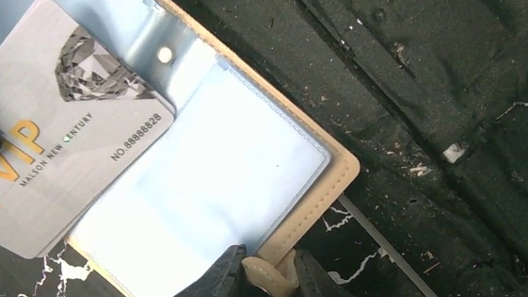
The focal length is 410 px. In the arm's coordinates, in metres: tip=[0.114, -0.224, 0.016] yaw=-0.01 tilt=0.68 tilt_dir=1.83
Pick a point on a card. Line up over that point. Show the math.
Card: pixel (75, 110)
Spot straight below the gripper: (268, 256)
Gap right in the picture ≈ -0.067 m
Gap up in the picture ≈ 0.051 m
Picture right, in the arm's axes = (cos(yaw), sin(yaw)) = (cos(-0.01), sin(-0.01)) = (1.000, -0.010)
Picture up, in the arm's axes = (-sin(yaw), cos(yaw)) = (0.010, 1.000)
Move = gap right × picture right + gap up × picture up = -0.067 × (1.000, -0.010) + 0.051 × (0.010, 1.000) = (-0.066, 0.052) m
Target = tip + move = (0.114, -0.224) + (-0.066, 0.052) = (0.048, -0.172) m
Distance to move = √((-0.066)² + 0.052²) = 0.084 m
Already lined up (within 0.02 m)? 0.084 ≥ 0.02, so no
